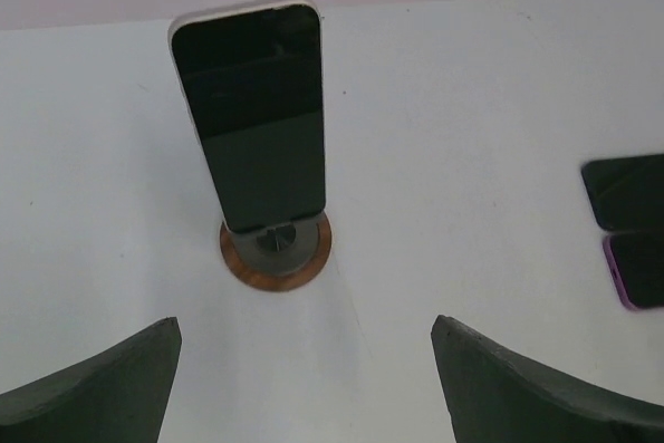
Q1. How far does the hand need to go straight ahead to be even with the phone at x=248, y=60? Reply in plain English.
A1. The gripper's remaining advance to be level with the phone at x=248, y=60 is 12.4 cm.

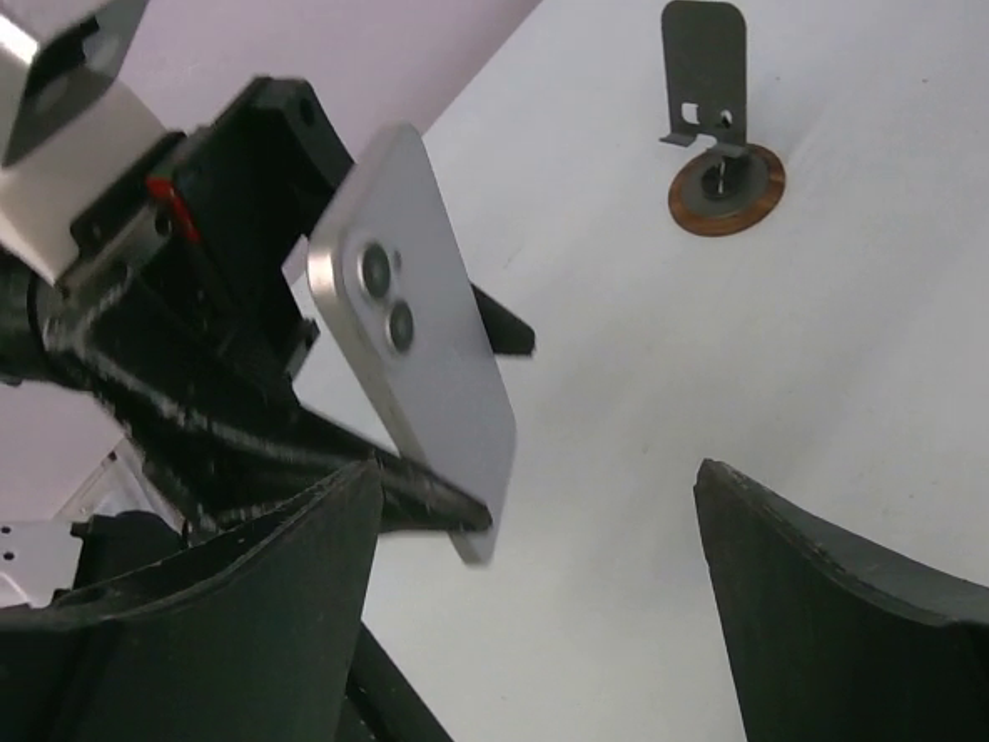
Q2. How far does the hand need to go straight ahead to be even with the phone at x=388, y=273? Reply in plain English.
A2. The gripper's remaining advance to be level with the phone at x=388, y=273 is 5.1 cm.

